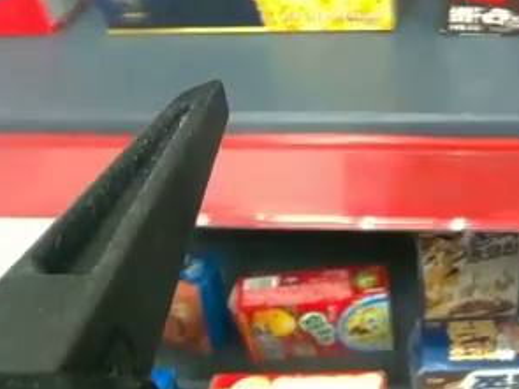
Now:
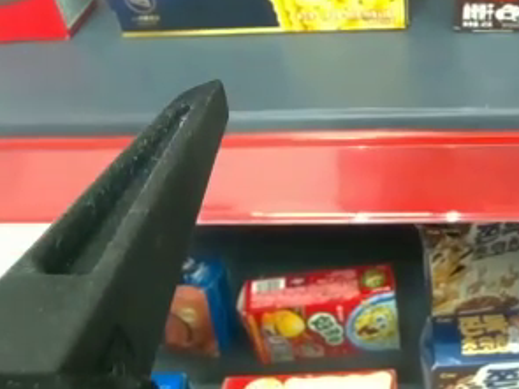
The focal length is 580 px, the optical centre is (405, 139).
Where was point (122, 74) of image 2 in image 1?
[103, 72]
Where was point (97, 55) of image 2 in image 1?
[81, 51]
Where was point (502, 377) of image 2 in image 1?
[490, 384]
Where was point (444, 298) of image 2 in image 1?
[438, 300]
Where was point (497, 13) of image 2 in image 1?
[484, 16]
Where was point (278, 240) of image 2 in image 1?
[273, 237]
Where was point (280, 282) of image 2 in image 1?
[273, 280]
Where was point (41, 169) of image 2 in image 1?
[17, 166]
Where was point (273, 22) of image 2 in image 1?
[258, 21]
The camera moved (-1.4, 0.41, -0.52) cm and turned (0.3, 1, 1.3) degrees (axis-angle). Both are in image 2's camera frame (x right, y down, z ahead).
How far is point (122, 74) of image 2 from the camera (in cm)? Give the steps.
In image 1: (103, 72)
Lens distortion: small
Without the rotation = (103, 72) rotated by (-0.3, -1, -1.3) degrees = (89, 82)
Shift in x = 89 - 122 = -33 px
Pixels from centre = 89 - 405 = -316 px
Depth = (focal length · move right - pixels from centre · move ahead) / shift = (580 · (-1.4) - (-316) · (-0.52)) / (-33) = (-812 - 164.32) / (-33) = -976.32 / (-33) = 29.6 cm
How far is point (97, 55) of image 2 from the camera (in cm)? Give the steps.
In image 1: (81, 51)
Lens distortion: small
Without the rotation = (81, 51) rotated by (-0.3, -1, -1.3) degrees = (66, 61)
Shift in x = 66 - 97 = -31 px
Pixels from centre = 66 - 405 = -339 px
Depth = (focal length · move right - pixels from centre · move ahead) / shift = (580 · (-1.4) - (-339) · (-0.52)) / (-31) = (-812 - 176.28) / (-31) = -988.28 / (-31) = 31.9 cm
